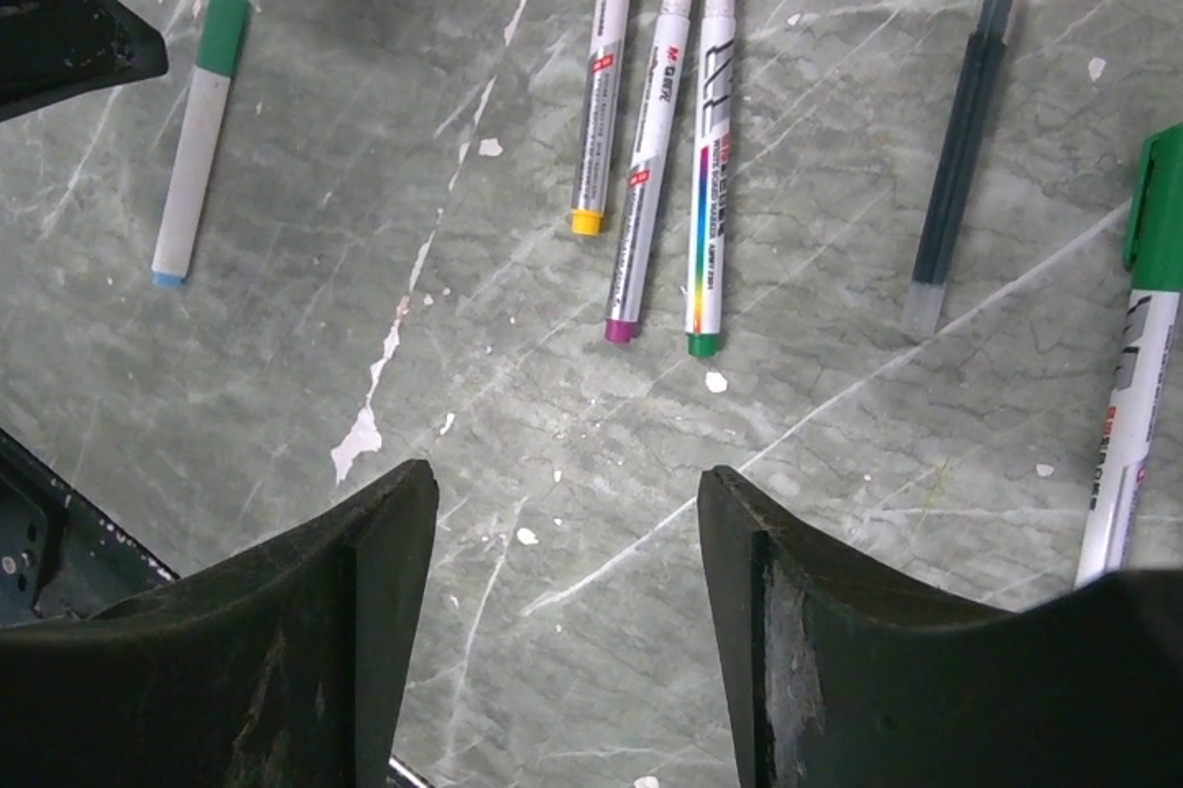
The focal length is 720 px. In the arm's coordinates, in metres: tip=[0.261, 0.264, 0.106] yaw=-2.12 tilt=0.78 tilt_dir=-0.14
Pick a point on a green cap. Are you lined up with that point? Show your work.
Green cap: at (1178, 151)
Where the gripper would land if it went straight down: (687, 401)
Error right in the image ~ 0.124 m
Error up in the image ~ 0.071 m
Image right, in the arm's axes = (cos(yaw), sin(yaw)) = (cos(-2.12), sin(-2.12)) = (-0.522, -0.853)
Image up, in the arm's axes = (-sin(yaw), cos(yaw)) = (0.853, -0.522)
Move = error right * image right + error up * image up = 0.124 * (-0.522, -0.853) + 0.071 * (0.853, -0.522) = (-0.004, -0.143) m
Goal = tip + move = (0.261, 0.264) + (-0.004, -0.143) = (0.257, 0.121) m
Distance to move = sqrt((-0.004)**2 + (-0.143)**2) = 0.143 m
Lined up (within 0.02 m)? 0.143 >= 0.02, so no
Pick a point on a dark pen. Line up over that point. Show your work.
Dark pen: at (985, 50)
Where the gripper would land if it went straight down: (687, 401)
Error right in the image ~ 0.080 m
Error up in the image ~ 0.099 m
Image right, in the arm's axes = (cos(yaw), sin(yaw)) = (cos(-2.12), sin(-2.12)) = (-0.522, -0.853)
Image up, in the arm's axes = (-sin(yaw), cos(yaw)) = (0.853, -0.522)
Move = error right * image right + error up * image up = 0.080 * (-0.522, -0.853) + 0.099 * (0.853, -0.522) = (0.043, -0.120) m
Goal = tip + move = (0.261, 0.264) + (0.043, -0.120) = (0.304, 0.144) m
Distance to move = sqrt(0.043**2 + (-0.120)**2) = 0.127 m
Lined up before moving (within 0.02 m)? 0.127 >= 0.02, so no
